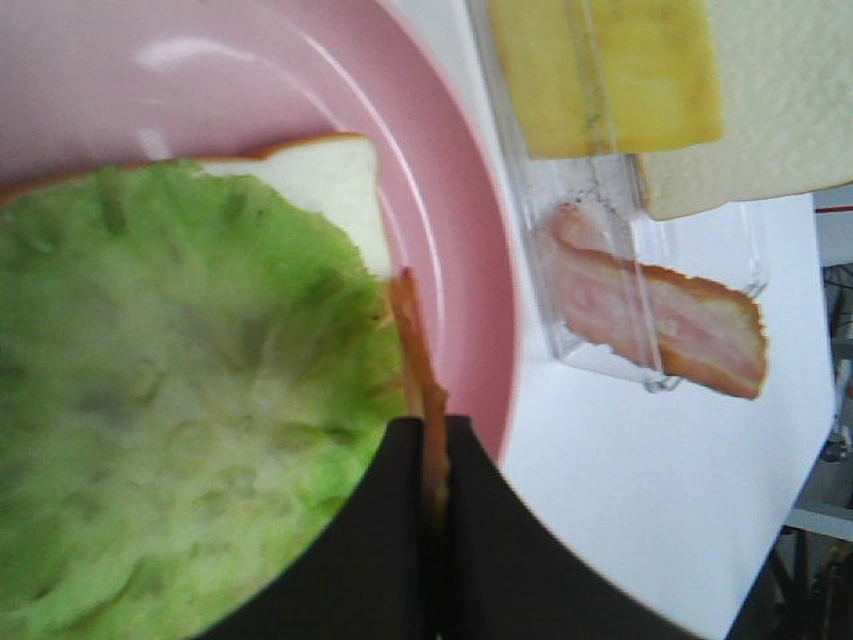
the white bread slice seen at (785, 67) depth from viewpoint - 28.6 cm
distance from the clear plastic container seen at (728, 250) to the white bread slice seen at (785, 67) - 9.9 cm
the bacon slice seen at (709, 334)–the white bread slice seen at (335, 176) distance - 14.3 cm
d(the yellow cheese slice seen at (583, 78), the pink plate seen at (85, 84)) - 15.9 cm
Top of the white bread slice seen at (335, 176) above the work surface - 2.7 cm
